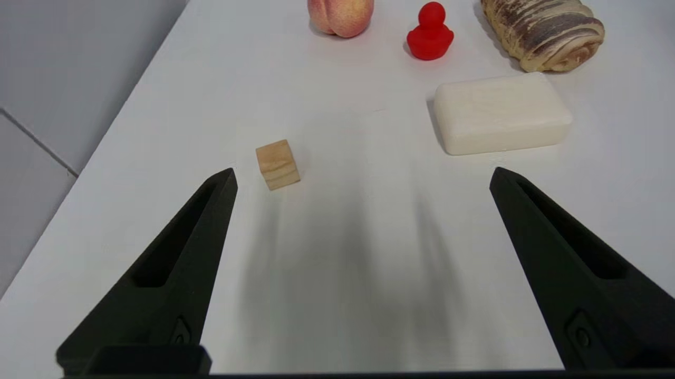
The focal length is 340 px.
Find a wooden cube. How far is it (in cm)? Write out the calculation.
Position in the image: (277, 164)
Opposite edges: (270, 143), (284, 186)
Apparent size = √((284 − 270)² + (186 − 143)²) = 45 px
Real size ≈ 3.4 cm
Distance from the camera = focal length × real size / apparent size = 340 × 3.4 / 45 = 25.7 cm
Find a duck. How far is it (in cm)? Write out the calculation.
Position in the image: (431, 32)
Opposite edges: (417, 25), (451, 42)
Apparent size = √((451 − 417)² + (42 − 25)²) = 38 px
Real size ≈ 3.7 cm
Distance from the camera = focal length × real size / apparent size = 340 × 3.7 / 38 = 33.1 cm
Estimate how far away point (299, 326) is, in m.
0.195
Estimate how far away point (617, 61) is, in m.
0.302
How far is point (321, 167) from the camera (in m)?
0.270
